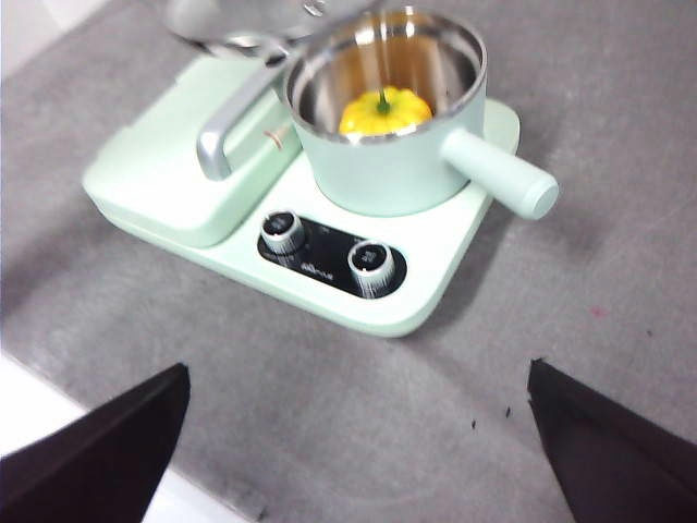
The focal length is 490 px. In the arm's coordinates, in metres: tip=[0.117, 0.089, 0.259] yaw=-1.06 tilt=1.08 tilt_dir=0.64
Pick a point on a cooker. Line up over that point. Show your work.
Cooker: pixel (327, 272)
Spot straight below the gripper: below the picture
Gap right in the picture ≈ -0.067 m
Gap up in the picture ≈ 0.179 m
Picture right, in the arm's axes = (cos(yaw), sin(yaw)) = (cos(-1.06), sin(-1.06)) = (0.489, -0.872)
Picture up, in the arm's axes = (-sin(yaw), cos(yaw)) = (0.872, 0.489)
Move = gap right * picture right + gap up * picture up = -0.067 * (0.489, -0.872) + 0.179 * (0.872, 0.489) = (0.123, 0.146) m
Target = tip + move = (0.117, 0.089) + (0.123, 0.146) = (0.240, 0.235) m
Distance to move = sqrt(0.123^2 + 0.146^2) = 0.191 m
Lined up before moving (within 0.02 m)? 0.191 >= 0.02, so no
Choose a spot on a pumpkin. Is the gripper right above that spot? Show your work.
Pumpkin: pixel (383, 111)
Spot straight below the gripper: below the picture
Gap right in the picture ≈ -0.007 m
Gap up in the picture ≈ 0.290 m
Picture right, in the arm's axes = (cos(yaw), sin(yaw)) = (cos(-1.06), sin(-1.06)) = (0.489, -0.872)
Picture up, in the arm's axes = (-sin(yaw), cos(yaw)) = (0.872, 0.489)
Move = gap right * picture right + gap up * picture up = -0.007 * (0.489, -0.872) + 0.290 * (0.872, 0.489) = (0.249, 0.148) m
Target = tip + move = (0.117, 0.089) + (0.249, 0.148) = (0.366, 0.237) m
Distance to move = sqrt(0.249^2 + 0.148^2) = 0.290 m
Lined up (within 0.02 m)? 0.290 >= 0.02, so no
